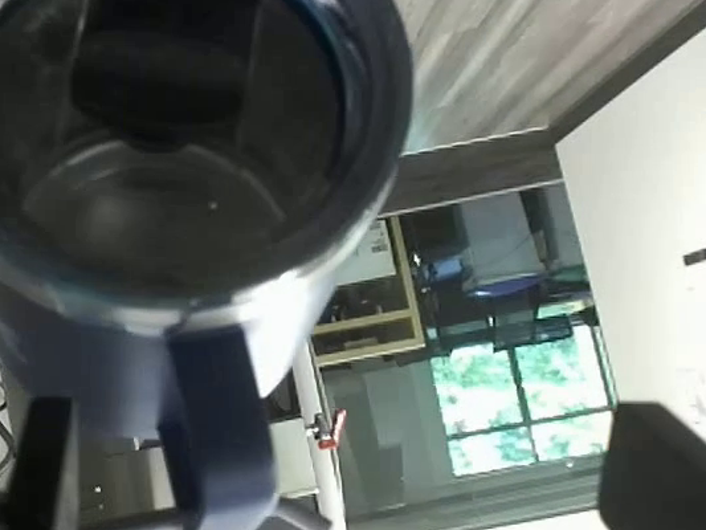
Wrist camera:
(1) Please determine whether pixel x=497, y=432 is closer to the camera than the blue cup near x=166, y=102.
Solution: No
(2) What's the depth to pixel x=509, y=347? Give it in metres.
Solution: I'd say 6.184 metres.
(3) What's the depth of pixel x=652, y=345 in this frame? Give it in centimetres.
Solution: I'd estimate 519.0 centimetres.
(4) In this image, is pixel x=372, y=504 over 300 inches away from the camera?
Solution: No
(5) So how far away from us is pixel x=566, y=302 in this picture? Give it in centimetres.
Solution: It's roughly 610.8 centimetres from the lens.
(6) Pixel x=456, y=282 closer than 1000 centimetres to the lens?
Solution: Yes
